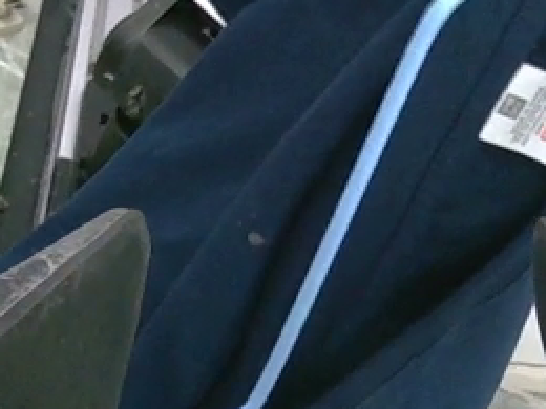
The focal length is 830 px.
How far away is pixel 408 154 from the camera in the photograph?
21.5cm

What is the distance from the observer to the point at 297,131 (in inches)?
9.02

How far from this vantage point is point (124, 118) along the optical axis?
479 millimetres

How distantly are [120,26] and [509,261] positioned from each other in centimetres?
28.6

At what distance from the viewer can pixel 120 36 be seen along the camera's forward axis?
0.44 metres

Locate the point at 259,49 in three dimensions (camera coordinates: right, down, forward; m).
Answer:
(-0.004, -0.050, 0.264)

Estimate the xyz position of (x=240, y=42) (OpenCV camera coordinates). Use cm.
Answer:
(-1.0, -5.3, 27.0)

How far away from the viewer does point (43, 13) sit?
641mm

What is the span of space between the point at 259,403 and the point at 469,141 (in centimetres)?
10.0

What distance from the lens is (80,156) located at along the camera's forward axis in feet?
1.78

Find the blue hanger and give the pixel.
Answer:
(372, 147)

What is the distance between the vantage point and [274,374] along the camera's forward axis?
9.63 inches

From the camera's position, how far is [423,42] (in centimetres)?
20.0

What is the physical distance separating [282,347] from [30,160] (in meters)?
0.34

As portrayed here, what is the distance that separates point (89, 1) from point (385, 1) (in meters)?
0.49
